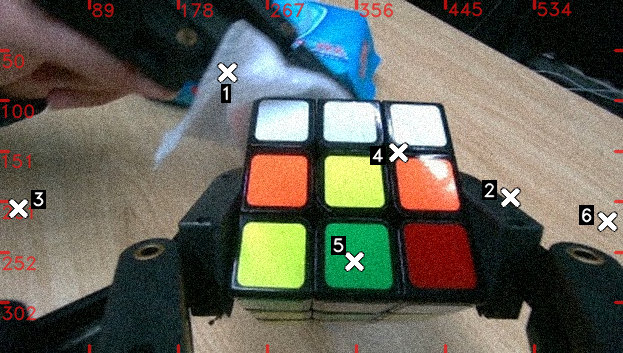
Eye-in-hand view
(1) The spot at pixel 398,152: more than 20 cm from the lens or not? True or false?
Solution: False
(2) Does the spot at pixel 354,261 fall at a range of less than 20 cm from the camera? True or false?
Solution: True
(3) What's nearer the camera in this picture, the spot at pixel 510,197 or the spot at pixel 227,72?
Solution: spot at pixel 227,72
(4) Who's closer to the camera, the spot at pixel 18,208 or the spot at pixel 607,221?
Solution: spot at pixel 18,208
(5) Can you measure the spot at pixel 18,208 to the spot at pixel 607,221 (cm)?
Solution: 41.8
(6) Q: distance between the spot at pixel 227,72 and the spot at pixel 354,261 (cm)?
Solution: 8.1
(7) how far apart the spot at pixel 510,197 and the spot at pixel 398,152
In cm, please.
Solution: 21.2
